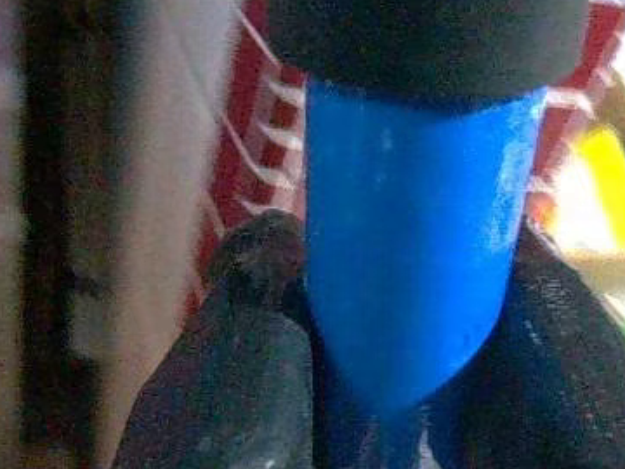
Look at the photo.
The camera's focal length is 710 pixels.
How far back from the lens is the spot at column 243, row 160? Answer in cm. Just the number. 30.8
For this image, determine the depth of the spot at column 615, row 351. Answer in cm. Just the number. 6.4
distance the spot at column 257, row 443 and the spot at column 613, row 0
Answer in cm. Just the number. 29.3
Given the spot at column 613, row 0 and the spot at column 301, row 296, return the one closer to the camera. spot at column 301, row 296
What's the z-distance of the spot at column 257, row 443 from the camera? Answer in cm. Just the number. 5.8
Find the distance between the spot at column 375, row 284 and the spot at column 316, row 365. Answer in cm. Just the number. 1.4
How much is the distance from the spot at column 615, row 351 to the spot at column 243, row 160? Answer in cm. Just the number. 25.4
Distance of the spot at column 375, row 284 from the lens? Answer in cm. Just the number. 6.1
